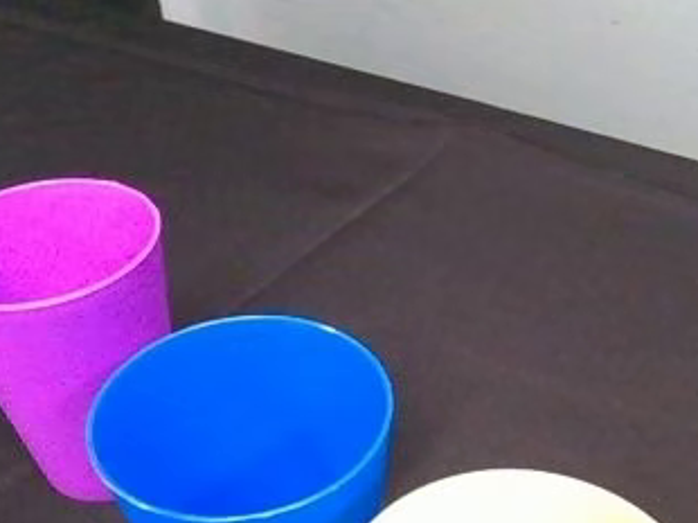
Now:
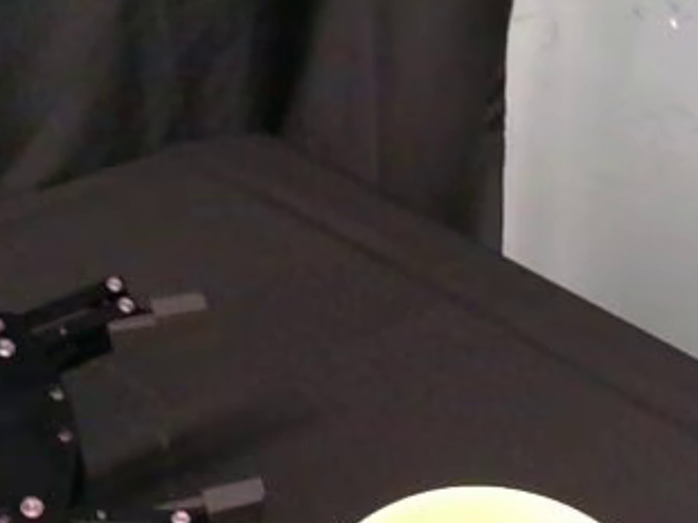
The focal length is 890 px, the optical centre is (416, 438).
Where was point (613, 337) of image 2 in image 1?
[246, 51]
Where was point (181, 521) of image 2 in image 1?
out of view
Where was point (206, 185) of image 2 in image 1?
out of view
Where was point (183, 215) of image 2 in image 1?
out of view
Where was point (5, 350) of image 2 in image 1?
out of view
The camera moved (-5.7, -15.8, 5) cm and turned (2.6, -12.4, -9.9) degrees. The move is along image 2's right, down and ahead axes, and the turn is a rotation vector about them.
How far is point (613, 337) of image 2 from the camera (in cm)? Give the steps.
In image 1: (246, 51)
Lens distortion: small
Corrected for the turn = (246, 51) rotated by (-2.6, 12.4, 9.9) degrees = (504, 95)
Parallax in y = 95 - 337 = -242 px
Pixels from centre = 95 - 438 = -343 px
Depth = (focal length * move down - pixels from centre * move ahead) / parallax = (890 * (-15.8) - (-343) * 5) / (-242) = (-14062 - (-1715)) / (-242) = -12347 / (-242) = 51.0 cm
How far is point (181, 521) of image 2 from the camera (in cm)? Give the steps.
In image 1: out of view, so can't triangulate
Depth by eye ~ 26.5 cm
